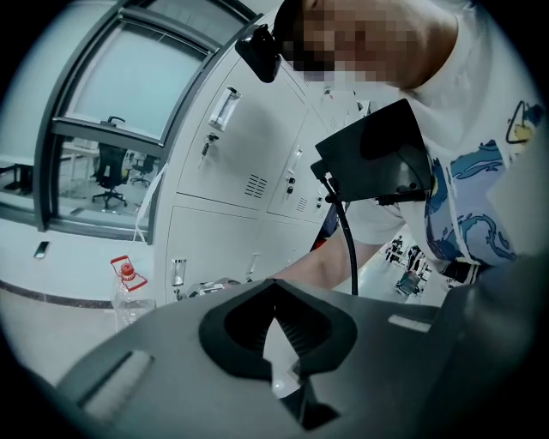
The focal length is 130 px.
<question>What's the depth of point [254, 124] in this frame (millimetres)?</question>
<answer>289 mm</answer>
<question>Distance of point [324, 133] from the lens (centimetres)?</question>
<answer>49.8 cm</answer>
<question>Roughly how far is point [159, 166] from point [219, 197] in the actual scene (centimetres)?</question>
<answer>15.4 cm</answer>
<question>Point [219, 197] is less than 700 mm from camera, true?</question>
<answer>yes</answer>
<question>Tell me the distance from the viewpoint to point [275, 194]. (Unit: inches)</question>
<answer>17.5 in</answer>
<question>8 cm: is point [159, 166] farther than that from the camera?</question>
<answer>yes</answer>
